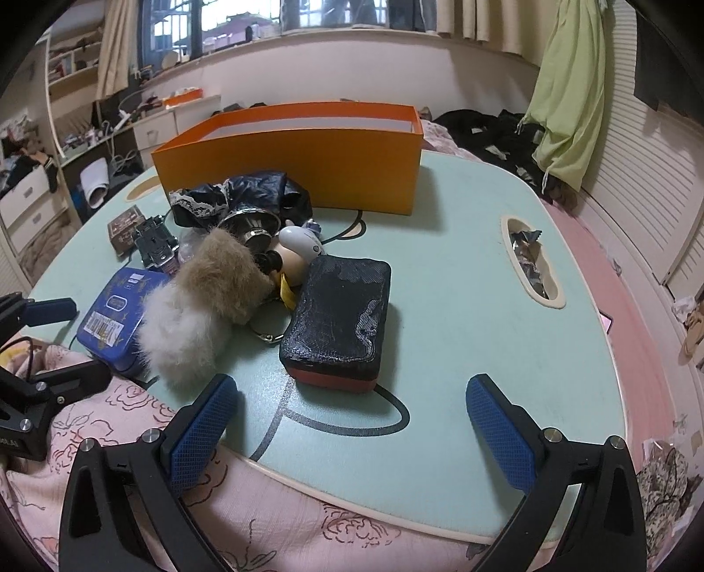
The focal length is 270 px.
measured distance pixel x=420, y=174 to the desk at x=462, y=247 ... 12 cm
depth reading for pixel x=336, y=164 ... 18 cm
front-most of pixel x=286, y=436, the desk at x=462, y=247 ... Pixel x=286, y=436
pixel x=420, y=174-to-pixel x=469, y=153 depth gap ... 54 cm
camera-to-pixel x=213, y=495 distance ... 7 cm
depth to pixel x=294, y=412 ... 10 cm
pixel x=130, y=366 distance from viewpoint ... 10 cm
